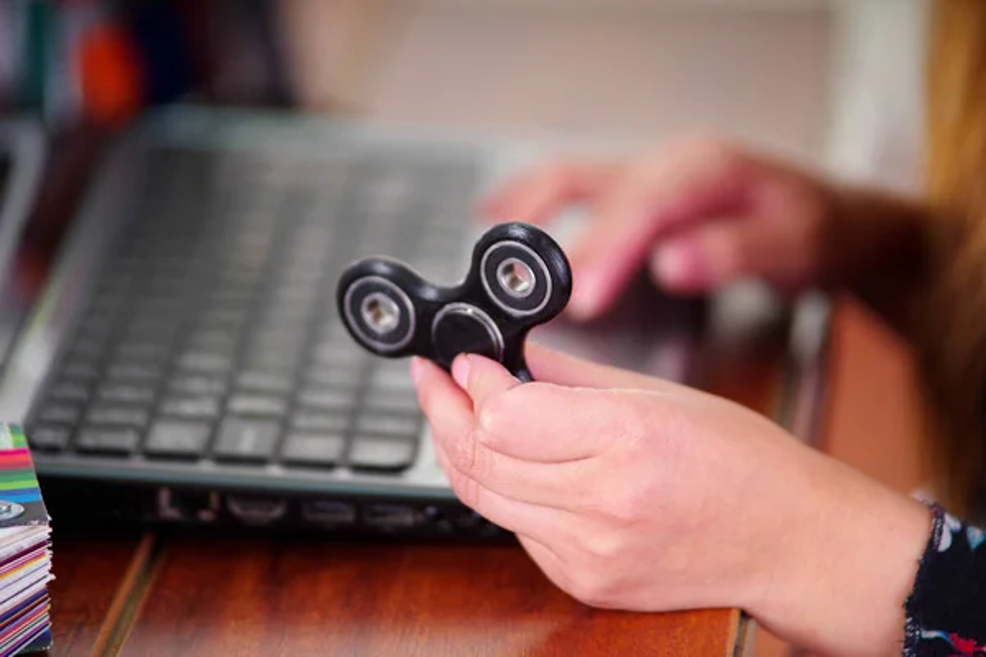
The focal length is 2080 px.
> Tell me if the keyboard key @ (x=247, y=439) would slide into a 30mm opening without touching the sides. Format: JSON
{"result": true}
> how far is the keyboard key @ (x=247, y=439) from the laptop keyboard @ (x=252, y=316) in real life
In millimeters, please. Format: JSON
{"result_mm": 99}
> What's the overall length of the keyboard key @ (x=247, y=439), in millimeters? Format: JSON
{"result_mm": 24}
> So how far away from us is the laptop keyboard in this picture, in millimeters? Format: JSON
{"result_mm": 854}
